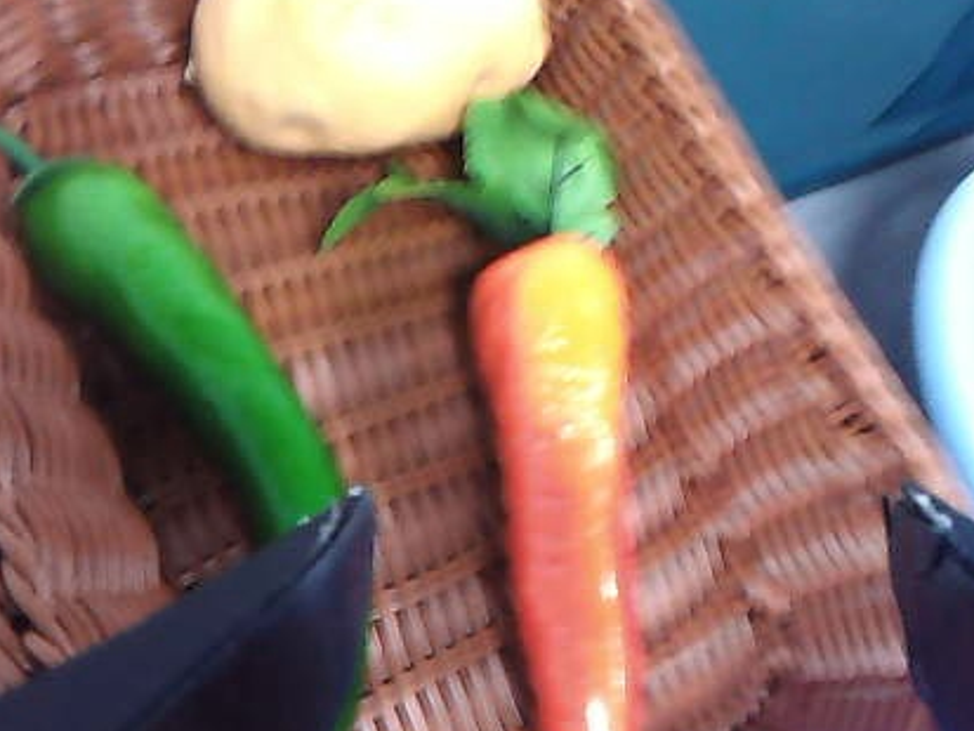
As the camera sees it, how much left or right, up or down, and forward or back does the yellow-brown potato near (371, 22) need to travel to get to the green pepper near (170, 317)? (Unit: m) Use signs: + is left and down and forward. Answer in JSON. -> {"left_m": 0.038, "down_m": 0.072, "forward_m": -0.025}
With the brown wicker basket near (758, 378) held fixed, is a leftward move what the gripper needs to line up with it? Answer in JSON. -> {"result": false}
Is the carrot positioned to the right of the end effector? Answer in JSON. -> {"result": false}
From the brown wicker basket near (758, 378), which vertical direction in the image leads to the carrot? Say up or down. Answer in JSON. -> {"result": "down"}
